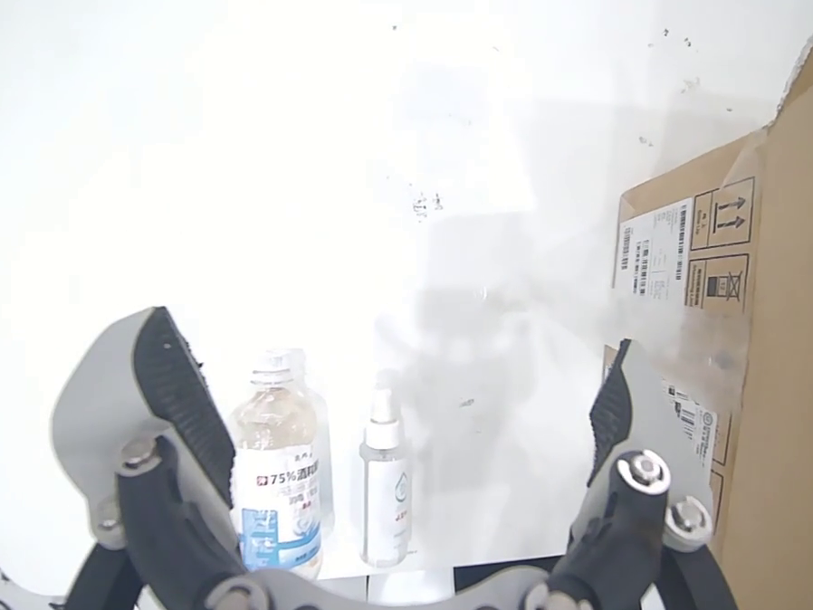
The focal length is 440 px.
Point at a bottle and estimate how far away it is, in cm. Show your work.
Position in the image: (386, 536)
Edge pixels: (386, 387), (386, 567)
Apparent span = 567 - 387 = 180 px
Real span: about 14.1 cm
Depth = focal length * real span / apparent span = 440 * 14.1 / 180 = 34.5 cm
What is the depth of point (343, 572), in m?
0.371
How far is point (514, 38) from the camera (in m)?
0.338
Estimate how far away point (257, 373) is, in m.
0.314
